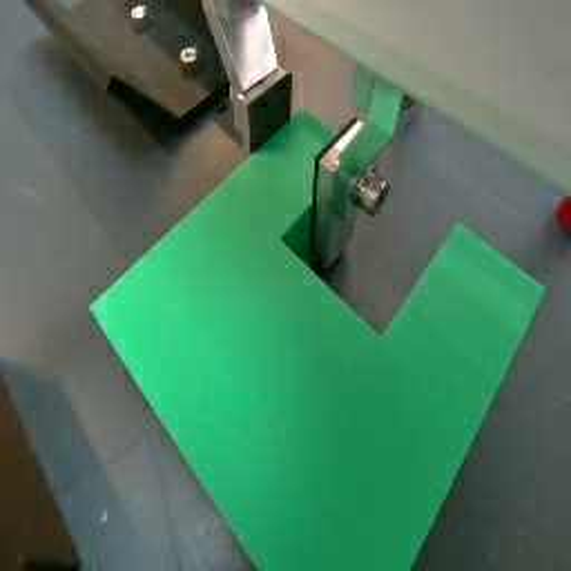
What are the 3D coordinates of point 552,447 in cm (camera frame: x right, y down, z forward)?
(9.4, 4.2, 11.9)

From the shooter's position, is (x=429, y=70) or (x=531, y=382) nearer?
(x=429, y=70)

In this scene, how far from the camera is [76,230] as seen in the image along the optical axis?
0.519 ft

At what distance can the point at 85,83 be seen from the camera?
20.3 cm

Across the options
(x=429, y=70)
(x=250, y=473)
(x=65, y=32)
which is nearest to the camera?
(x=429, y=70)

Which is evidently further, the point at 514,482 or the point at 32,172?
the point at 32,172

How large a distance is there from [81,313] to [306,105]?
5.41 inches

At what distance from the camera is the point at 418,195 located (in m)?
0.166

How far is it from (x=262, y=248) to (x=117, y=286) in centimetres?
4.8

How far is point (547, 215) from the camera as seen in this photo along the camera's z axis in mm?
161

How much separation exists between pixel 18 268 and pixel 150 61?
0.112 m

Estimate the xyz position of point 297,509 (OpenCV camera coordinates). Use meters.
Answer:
(0.004, 0.041, 0.084)

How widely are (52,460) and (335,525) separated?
0.098 meters

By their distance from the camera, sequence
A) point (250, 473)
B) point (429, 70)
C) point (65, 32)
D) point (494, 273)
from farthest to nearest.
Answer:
point (65, 32) > point (494, 273) > point (250, 473) > point (429, 70)

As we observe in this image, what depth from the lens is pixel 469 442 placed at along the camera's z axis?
89mm

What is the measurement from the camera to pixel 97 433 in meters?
0.121

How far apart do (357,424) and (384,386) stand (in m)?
0.012

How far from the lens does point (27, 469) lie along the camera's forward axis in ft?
0.352

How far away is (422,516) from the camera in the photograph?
0.269ft

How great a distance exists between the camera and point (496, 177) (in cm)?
17.1

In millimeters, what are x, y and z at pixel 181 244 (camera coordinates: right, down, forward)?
(-33, -10, 119)

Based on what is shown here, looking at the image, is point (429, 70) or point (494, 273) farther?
point (494, 273)

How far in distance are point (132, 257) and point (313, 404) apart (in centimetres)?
10.0
